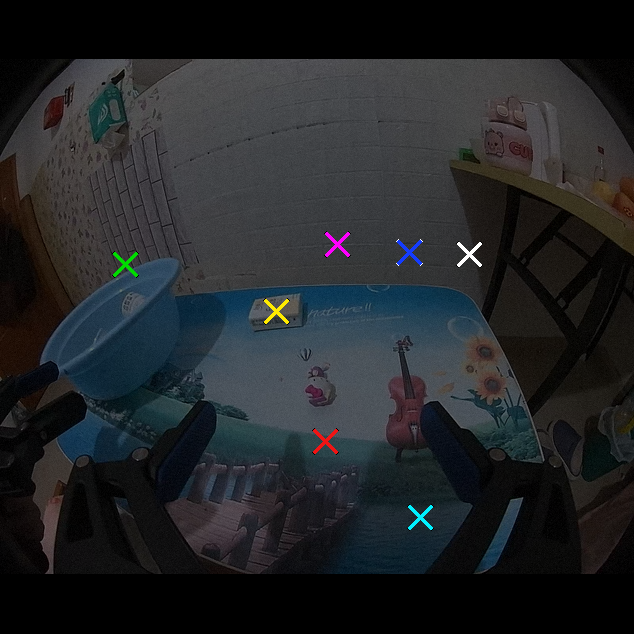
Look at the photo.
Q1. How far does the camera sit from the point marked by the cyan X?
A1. Maybe 4.6 in.

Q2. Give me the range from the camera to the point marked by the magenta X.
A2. Close to 29.1 in.

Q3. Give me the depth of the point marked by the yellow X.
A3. 11.2 in from the camera.

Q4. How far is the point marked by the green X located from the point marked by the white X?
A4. Looks like 59.2 in.

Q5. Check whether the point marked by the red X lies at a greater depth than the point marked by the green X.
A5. No

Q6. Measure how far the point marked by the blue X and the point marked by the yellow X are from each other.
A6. approx 23.3 in

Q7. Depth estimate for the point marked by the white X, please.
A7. Depth: 26.0 in.

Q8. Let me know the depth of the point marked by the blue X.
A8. I'd say 27.9 in.

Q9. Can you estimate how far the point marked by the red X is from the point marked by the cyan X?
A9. ~3.8 in

